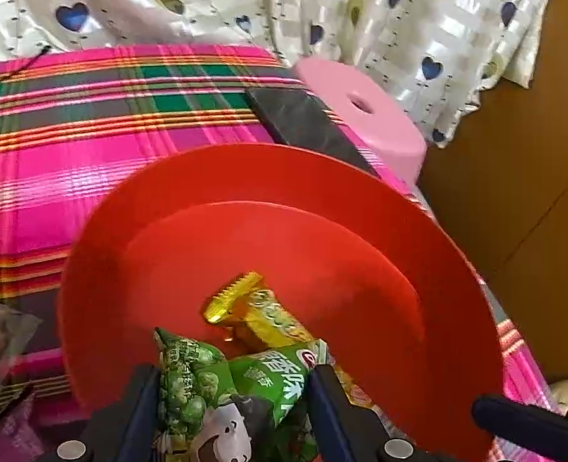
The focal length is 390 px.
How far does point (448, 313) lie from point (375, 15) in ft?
1.996

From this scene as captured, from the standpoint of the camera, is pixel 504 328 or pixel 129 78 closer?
pixel 504 328

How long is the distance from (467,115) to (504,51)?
210 millimetres

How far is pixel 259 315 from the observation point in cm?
18.5

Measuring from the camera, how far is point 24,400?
12.0 cm

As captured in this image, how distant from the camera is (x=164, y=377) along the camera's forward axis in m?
0.103

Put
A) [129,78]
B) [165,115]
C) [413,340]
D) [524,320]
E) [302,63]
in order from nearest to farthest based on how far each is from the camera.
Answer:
1. [413,340]
2. [165,115]
3. [129,78]
4. [302,63]
5. [524,320]

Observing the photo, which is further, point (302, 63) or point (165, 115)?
point (302, 63)

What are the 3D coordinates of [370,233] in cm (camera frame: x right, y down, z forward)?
(6.0, 0.1, 26.3)

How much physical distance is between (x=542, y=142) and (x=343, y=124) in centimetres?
62.8

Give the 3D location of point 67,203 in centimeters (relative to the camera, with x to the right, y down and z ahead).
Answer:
(-14.1, -2.1, 22.7)

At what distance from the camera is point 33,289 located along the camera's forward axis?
179 mm

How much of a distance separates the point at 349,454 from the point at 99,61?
454 millimetres

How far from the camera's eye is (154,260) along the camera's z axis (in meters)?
0.205

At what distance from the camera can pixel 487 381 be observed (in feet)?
0.567

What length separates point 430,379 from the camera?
0.206 metres

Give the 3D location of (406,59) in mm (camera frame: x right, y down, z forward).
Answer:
(262, -356, 727)

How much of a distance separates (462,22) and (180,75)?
605 millimetres

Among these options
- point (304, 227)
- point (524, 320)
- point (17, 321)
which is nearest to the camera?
point (17, 321)

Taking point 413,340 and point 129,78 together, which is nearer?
point 413,340

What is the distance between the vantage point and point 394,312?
23.4 centimetres

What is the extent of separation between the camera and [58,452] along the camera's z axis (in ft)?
0.210

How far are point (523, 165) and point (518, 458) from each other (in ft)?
2.565
